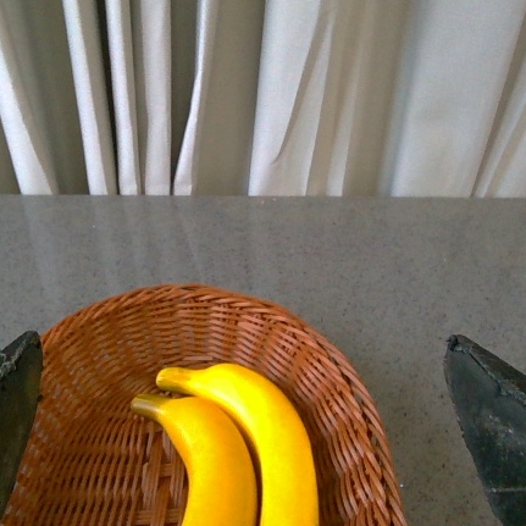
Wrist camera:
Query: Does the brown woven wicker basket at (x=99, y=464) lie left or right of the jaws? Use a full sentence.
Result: Horizontally, the brown woven wicker basket at (x=99, y=464) is offset from the gripper to the left.
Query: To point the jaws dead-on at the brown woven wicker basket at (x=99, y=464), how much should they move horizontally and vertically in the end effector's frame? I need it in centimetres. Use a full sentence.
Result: Aligning the claw with the brown woven wicker basket at (x=99, y=464) in gripper coordinates takes 7.6 cm to the left and 21.3 cm down.
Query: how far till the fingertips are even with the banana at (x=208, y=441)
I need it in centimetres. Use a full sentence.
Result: The gripper's remaining advance to be level with the banana at (x=208, y=441) is 11.1 cm.
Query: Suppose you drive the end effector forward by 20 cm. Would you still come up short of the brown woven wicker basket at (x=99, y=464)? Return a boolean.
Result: False
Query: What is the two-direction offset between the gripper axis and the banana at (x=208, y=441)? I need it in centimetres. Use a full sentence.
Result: To center the banana at (x=208, y=441) on the tool axis, the gripper moves 0.6 cm to the left and 17.6 cm down.
